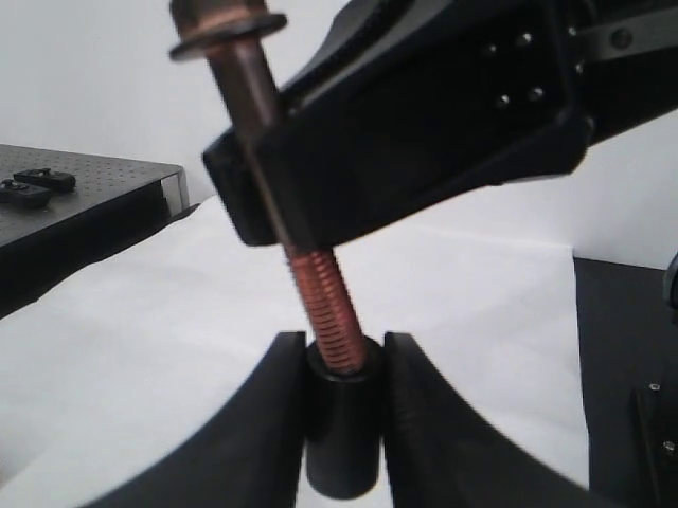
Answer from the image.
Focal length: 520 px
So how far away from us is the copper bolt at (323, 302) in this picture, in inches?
3.8 in
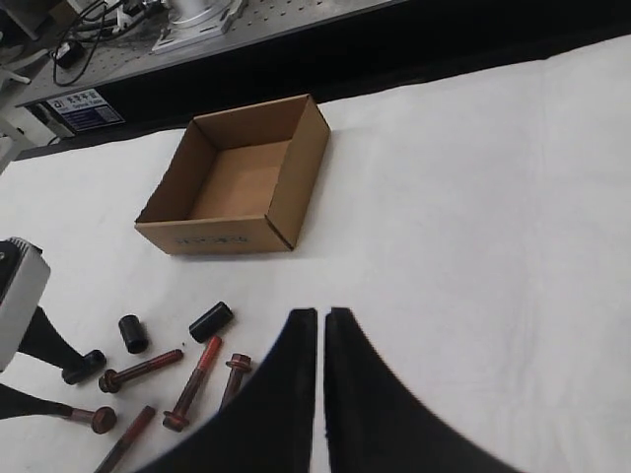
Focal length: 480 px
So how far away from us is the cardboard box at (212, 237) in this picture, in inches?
17.1 in
